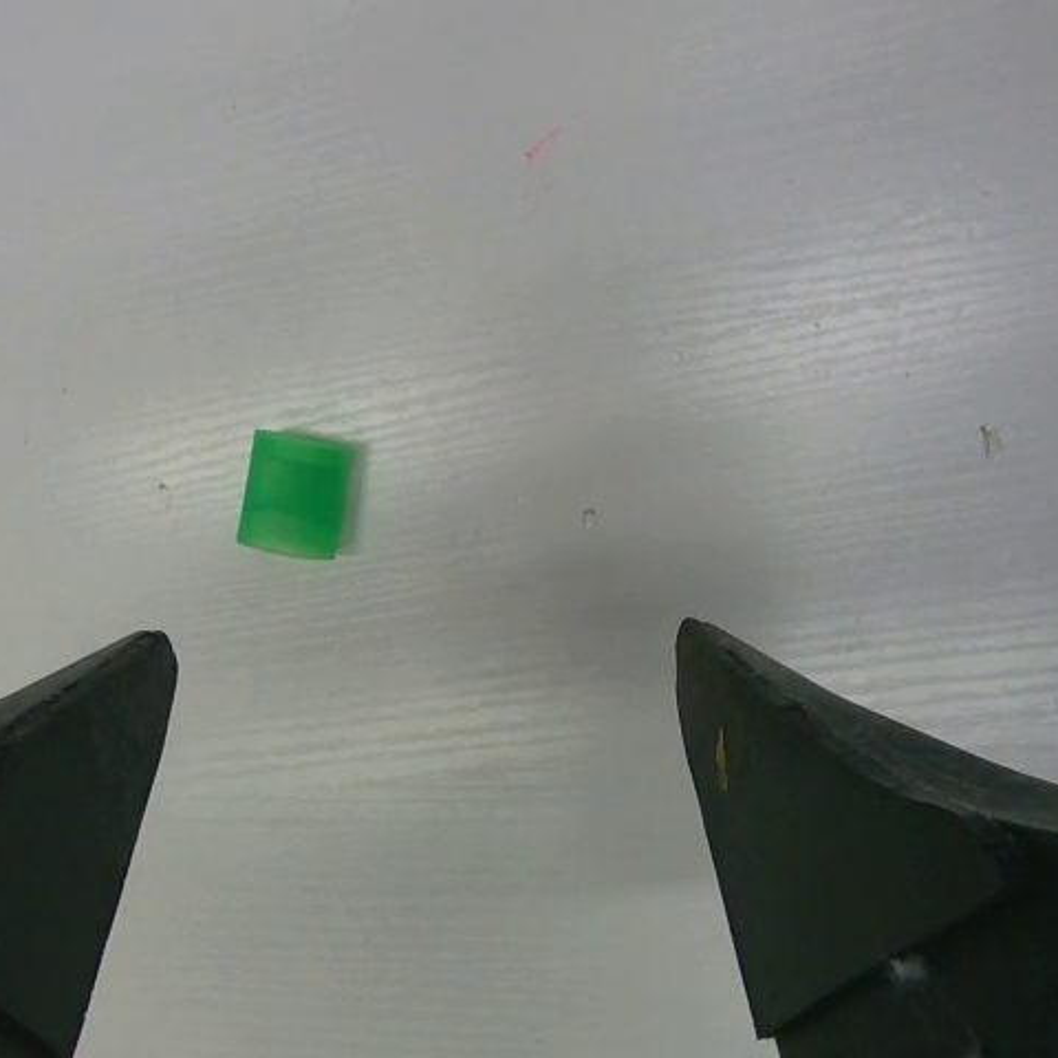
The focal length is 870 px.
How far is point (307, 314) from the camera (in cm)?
22.8
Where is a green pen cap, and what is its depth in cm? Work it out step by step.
Location: (294, 494)
Edge pixels: (286, 556), (307, 435)
Apparent size = sqrt((307 - 286)**2 + (556 - 435)**2) = 123 px
Physical size ~ 3.2 cm
Distance from the camera = focal length * physical size / apparent size = 870 * 3.2 / 123 = 22.6 cm
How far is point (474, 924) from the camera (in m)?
0.238
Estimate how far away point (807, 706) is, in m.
0.102
